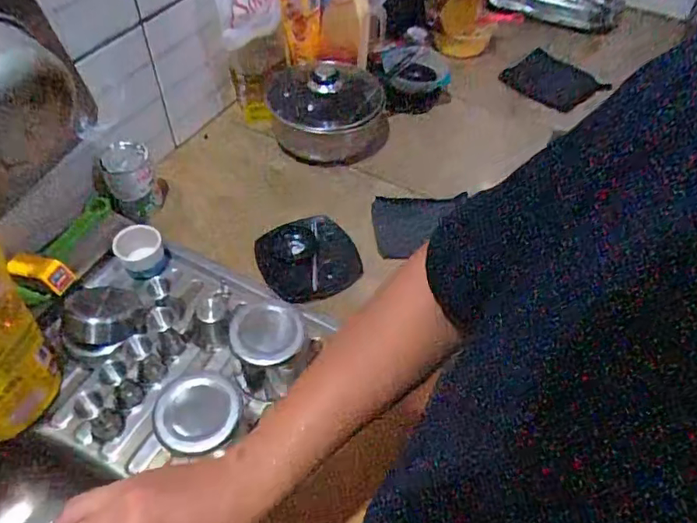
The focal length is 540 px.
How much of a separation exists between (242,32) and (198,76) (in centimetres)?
14.8

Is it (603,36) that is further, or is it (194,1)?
(603,36)

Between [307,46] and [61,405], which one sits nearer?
[61,405]

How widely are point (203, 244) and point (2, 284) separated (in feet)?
1.188

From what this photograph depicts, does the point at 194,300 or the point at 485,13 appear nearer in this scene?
the point at 194,300

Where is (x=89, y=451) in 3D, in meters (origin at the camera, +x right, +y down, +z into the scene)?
(-0.320, 0.234, 0.662)

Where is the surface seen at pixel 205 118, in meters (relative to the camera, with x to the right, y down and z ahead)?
(-0.291, -0.291, 1.094)

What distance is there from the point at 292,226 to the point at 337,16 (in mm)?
510

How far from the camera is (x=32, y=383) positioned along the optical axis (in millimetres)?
652

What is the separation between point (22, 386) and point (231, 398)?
26.3 centimetres

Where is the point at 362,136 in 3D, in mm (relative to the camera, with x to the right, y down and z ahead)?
(26, -227, 977)

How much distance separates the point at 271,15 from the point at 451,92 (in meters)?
0.411

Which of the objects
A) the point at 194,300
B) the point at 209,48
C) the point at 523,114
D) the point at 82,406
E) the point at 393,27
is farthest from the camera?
the point at 393,27

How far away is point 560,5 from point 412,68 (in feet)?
1.890

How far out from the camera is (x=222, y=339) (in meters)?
0.780

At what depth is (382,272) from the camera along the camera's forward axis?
81.7 cm

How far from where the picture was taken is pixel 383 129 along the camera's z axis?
1052 mm

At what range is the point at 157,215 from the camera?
35.36 inches

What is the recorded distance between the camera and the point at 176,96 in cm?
101.1

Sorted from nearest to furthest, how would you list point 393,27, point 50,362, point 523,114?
point 50,362, point 523,114, point 393,27

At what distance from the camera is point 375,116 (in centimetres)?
102.2

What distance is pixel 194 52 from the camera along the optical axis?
3.177 feet

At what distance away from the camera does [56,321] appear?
0.748 metres
